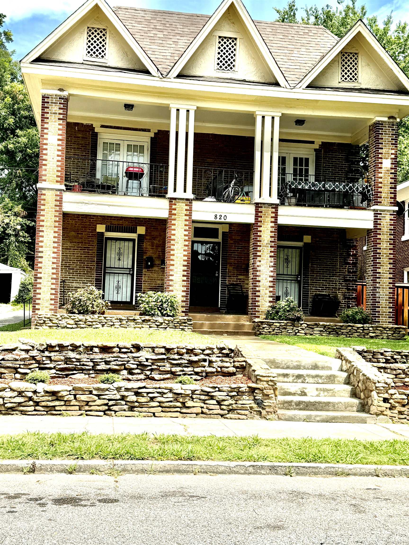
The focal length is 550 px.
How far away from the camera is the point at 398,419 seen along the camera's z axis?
30.8ft

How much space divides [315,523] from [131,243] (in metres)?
15.8

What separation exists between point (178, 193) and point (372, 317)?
7.43 meters

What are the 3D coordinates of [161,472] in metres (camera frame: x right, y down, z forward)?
(-0.48, 2.23, 6.18)

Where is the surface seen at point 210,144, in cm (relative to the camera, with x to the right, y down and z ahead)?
(21, -469, 2016)

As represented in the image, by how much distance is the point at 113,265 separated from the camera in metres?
19.7

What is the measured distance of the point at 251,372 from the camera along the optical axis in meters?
9.62

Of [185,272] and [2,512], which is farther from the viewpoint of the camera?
[185,272]

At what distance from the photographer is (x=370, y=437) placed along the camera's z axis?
8.01m

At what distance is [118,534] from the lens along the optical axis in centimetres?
434

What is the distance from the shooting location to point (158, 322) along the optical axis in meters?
16.0

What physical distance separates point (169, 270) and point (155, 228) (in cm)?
316

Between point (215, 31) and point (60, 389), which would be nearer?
point (60, 389)

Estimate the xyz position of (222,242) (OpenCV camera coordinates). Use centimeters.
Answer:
(65, -112, 2027)

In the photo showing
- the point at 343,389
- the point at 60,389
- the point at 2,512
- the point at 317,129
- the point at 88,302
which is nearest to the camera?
the point at 2,512

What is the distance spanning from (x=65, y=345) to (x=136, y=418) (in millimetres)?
2309

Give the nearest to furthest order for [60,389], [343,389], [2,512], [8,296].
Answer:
[2,512] → [60,389] → [343,389] → [8,296]

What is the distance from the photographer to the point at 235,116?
18.9 m

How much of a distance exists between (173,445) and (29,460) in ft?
5.65

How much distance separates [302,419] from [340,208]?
11189 mm

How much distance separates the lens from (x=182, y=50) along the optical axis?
19.2 m

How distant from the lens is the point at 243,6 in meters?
17.3

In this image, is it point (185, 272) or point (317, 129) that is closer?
point (185, 272)
